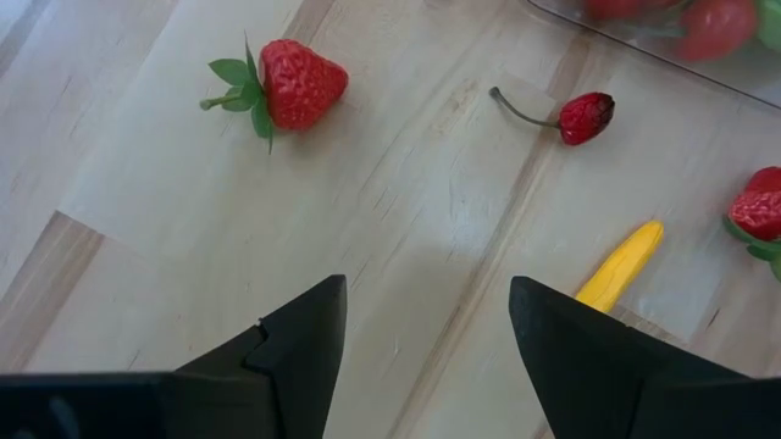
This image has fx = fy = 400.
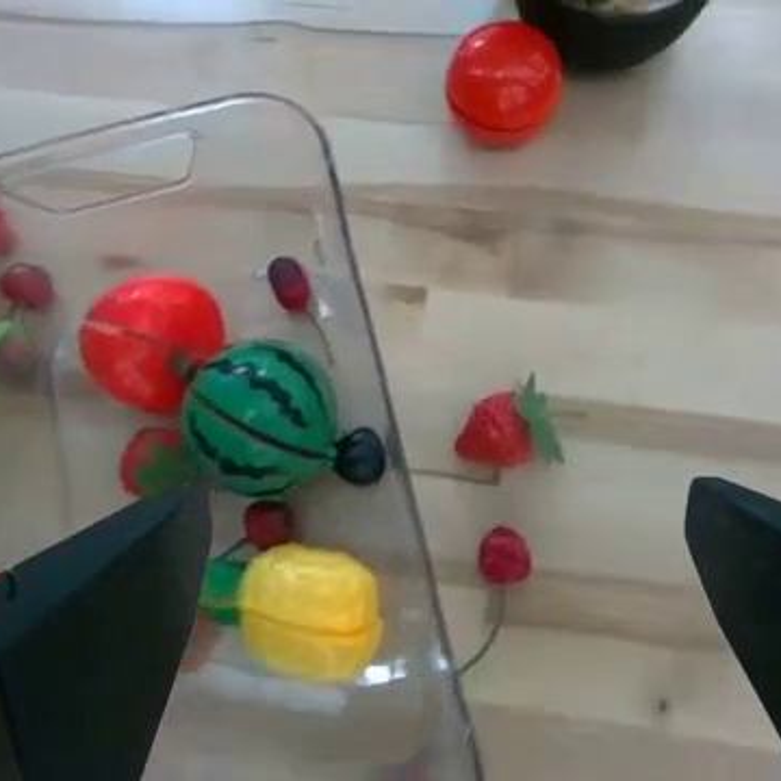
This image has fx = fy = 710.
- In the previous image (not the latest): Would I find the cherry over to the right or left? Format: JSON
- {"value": "right"}
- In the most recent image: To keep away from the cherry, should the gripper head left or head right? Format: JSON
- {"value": "right"}
